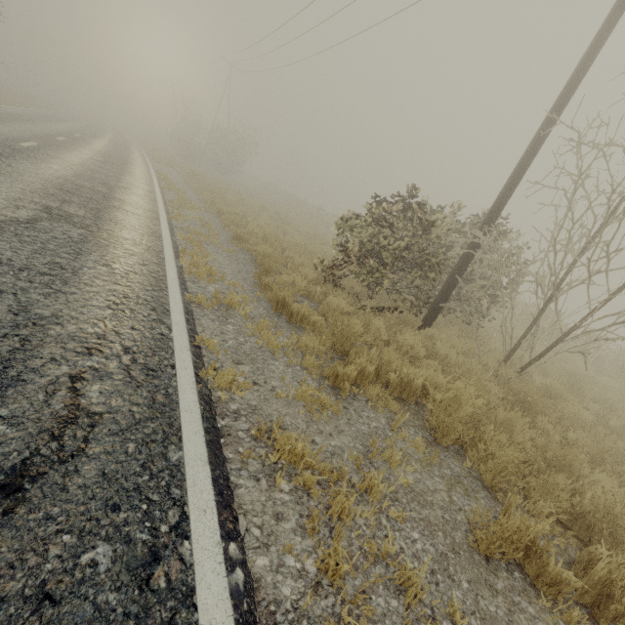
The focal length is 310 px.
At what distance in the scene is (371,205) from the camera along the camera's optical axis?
26.9 ft

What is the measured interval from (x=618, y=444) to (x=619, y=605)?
14.9ft

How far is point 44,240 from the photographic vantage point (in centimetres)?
416

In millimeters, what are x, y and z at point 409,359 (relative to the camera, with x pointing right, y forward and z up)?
(1824, 5867, -889)

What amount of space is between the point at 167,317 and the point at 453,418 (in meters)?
3.66

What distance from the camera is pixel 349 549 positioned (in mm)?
2195

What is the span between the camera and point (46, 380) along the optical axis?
2.24m

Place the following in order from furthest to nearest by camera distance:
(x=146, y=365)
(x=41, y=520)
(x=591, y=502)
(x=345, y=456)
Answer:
(x=591, y=502) > (x=345, y=456) > (x=146, y=365) > (x=41, y=520)

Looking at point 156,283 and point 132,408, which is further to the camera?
point 156,283

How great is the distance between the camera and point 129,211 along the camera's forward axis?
727 centimetres

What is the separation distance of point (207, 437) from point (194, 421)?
0.18m

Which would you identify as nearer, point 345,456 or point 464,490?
point 345,456

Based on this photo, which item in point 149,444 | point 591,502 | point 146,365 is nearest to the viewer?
point 149,444

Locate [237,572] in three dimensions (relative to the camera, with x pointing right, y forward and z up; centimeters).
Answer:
(-41, 172, -143)

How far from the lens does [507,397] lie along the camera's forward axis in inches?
231

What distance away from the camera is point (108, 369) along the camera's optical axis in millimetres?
2586

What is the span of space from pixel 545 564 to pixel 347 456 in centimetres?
173

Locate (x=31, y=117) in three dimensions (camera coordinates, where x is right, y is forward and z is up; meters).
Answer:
(-15.12, 16.83, 10.49)

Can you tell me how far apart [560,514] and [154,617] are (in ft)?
14.5

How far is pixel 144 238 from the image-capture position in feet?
19.6

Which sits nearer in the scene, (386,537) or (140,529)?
(140,529)

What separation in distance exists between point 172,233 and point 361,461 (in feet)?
21.8

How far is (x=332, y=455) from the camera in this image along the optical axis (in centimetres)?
296
